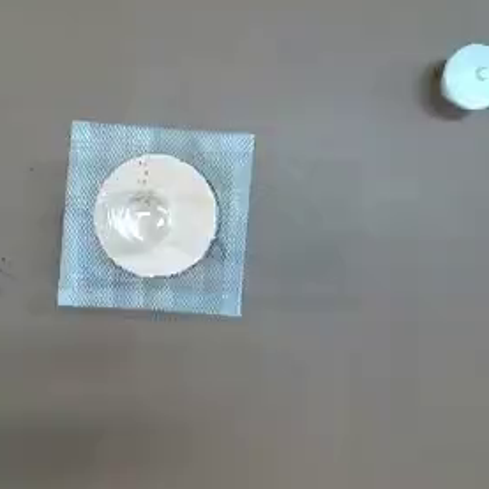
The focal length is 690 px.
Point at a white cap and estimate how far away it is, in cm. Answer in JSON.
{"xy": [472, 82], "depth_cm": 54.7}
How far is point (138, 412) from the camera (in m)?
0.605
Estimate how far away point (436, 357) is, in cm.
60.0
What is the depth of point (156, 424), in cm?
60.6
